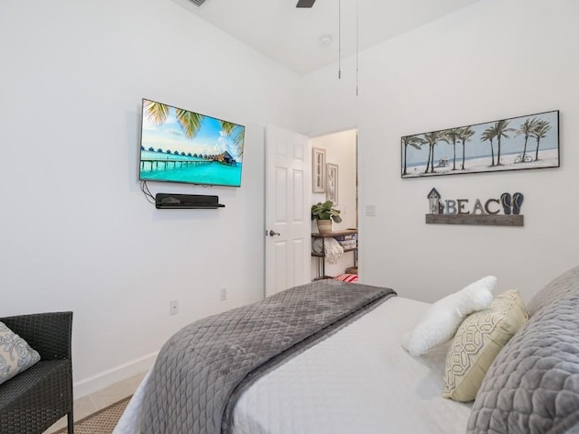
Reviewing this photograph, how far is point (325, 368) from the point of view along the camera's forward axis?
111 cm

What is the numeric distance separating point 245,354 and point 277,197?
92.3 inches

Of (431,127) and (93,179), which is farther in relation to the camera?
(431,127)

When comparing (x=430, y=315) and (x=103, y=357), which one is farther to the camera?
(x=103, y=357)

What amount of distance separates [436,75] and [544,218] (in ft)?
5.10

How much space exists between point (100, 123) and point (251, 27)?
1.72 meters

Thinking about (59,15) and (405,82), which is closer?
(59,15)

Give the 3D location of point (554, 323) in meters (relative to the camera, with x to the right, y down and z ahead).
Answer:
(0.65, 0.26, 0.74)

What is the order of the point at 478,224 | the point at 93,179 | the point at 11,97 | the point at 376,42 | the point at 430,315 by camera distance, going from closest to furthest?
the point at 430,315 < the point at 11,97 < the point at 93,179 < the point at 478,224 < the point at 376,42

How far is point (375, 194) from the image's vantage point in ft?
10.5

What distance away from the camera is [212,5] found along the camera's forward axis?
261 cm

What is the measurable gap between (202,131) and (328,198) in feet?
8.68

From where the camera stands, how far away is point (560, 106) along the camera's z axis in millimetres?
2248

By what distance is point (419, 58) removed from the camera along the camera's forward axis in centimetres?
293

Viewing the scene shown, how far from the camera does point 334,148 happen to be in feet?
16.4

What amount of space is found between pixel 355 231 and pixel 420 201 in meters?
1.93

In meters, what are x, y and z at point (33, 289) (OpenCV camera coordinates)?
(-1.58, 0.45, 1.84)

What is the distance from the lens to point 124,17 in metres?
2.24

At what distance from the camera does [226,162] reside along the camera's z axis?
2814 mm

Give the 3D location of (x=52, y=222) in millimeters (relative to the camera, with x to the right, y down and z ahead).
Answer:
(-1510, 32, 1907)

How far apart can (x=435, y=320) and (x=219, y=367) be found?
86 cm

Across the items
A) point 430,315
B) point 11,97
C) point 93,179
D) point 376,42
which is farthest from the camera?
point 376,42

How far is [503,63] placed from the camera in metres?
2.48
